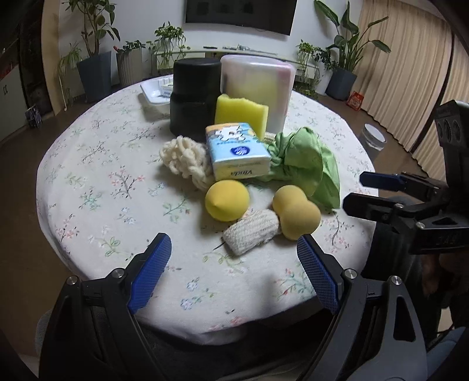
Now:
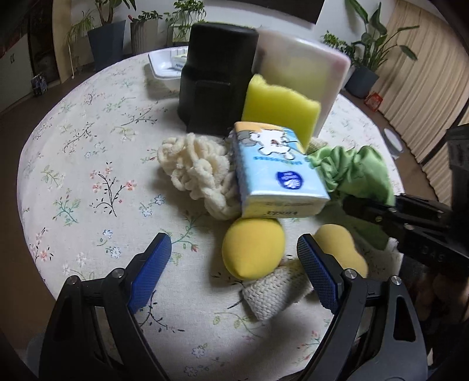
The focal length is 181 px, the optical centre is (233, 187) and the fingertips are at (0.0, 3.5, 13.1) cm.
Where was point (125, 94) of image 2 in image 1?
[127, 119]
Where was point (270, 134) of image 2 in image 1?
[229, 129]
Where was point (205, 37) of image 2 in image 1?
[184, 71]
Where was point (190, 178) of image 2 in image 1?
[181, 163]
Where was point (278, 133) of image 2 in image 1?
[235, 127]
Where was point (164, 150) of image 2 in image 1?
[163, 150]
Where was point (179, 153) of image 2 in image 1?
[173, 149]
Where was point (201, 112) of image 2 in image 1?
[187, 125]
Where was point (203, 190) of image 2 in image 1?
[190, 168]
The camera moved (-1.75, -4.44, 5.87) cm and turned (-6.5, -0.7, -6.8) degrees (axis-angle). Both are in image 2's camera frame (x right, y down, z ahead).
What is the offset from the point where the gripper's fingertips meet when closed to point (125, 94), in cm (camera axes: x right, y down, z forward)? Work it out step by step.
Match in image 1: (127, 119)
Lens distortion: too large to triangulate
Estimated depth: about 21.6 cm
Right of the camera: about -16.6 cm
Down from the camera: about -14.4 cm
From the fingertips = (right, down, depth) - fingertips = (-16.6, -14.4, 21.6) - (0.0, 3.5, 13.1) = (-16.6, -17.9, 8.5) cm
If I closed now, would that point be between the fingertips? no
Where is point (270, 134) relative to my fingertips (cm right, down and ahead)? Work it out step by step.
Match in image 1: (229, 129)
Lens distortion: small
Without the rotation = (229, 129) rotated by (6.5, 0.7, 6.8) degrees = (240, 106)
Parallax in x = 240 - 270 = -30 px
Pixels from centre = 240 - 233 = 7 px
Depth = (focal length * move right - pixels from centre * move ahead) / parallax = (181 * (-1.75) - 7 * 5.87) / (-30) = (-316.75 - 41.09) / (-30) = -357.84 / (-30) = 11.9 cm
Right of the camera: about 2.6 cm
Down from the camera: about -3.6 cm
From the fingertips = (right, down, depth) - fingertips = (2.6, -3.6, 11.9) - (0.0, 3.5, 13.1) = (2.6, -7.1, -1.2) cm
If I closed now, would that point be between the fingertips? no
